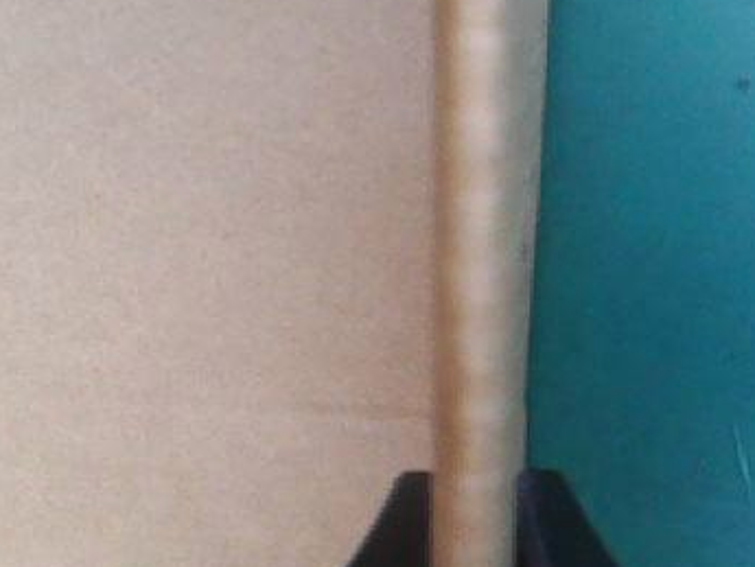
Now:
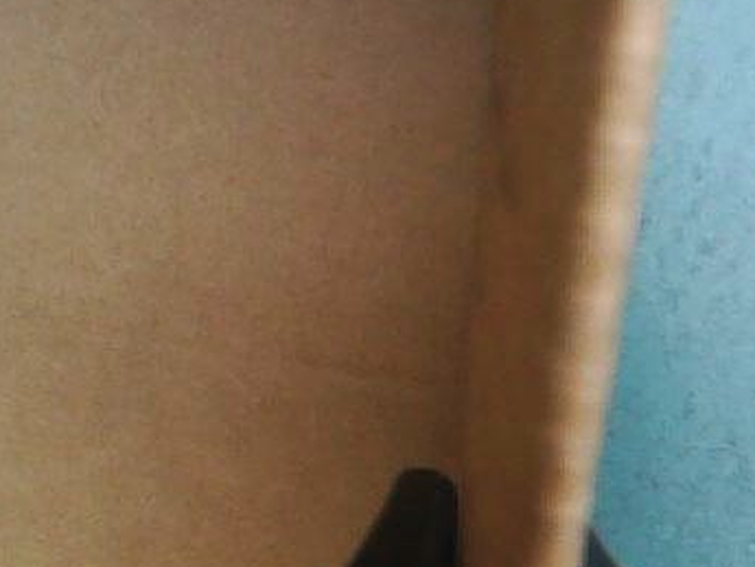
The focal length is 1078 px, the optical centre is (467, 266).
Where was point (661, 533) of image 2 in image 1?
out of view
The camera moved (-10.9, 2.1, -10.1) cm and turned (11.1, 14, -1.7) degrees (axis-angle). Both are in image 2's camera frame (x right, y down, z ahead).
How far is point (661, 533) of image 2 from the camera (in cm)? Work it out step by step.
In image 1: out of view, so can't triangulate
Estimated depth ~ 26.2 cm
